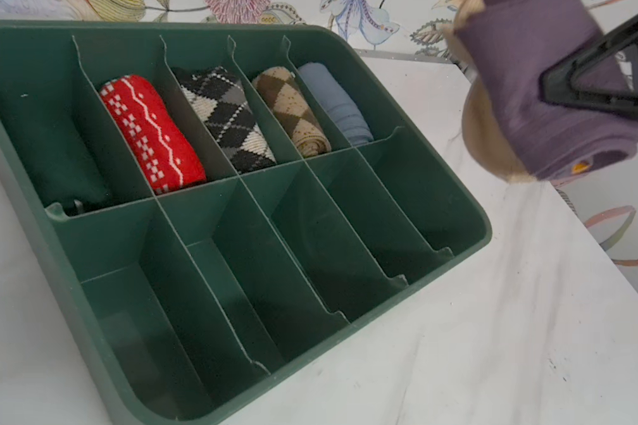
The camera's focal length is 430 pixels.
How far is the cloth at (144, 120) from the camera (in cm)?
29.1
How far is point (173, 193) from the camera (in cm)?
24.6
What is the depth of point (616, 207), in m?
0.64
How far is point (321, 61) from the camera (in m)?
0.39
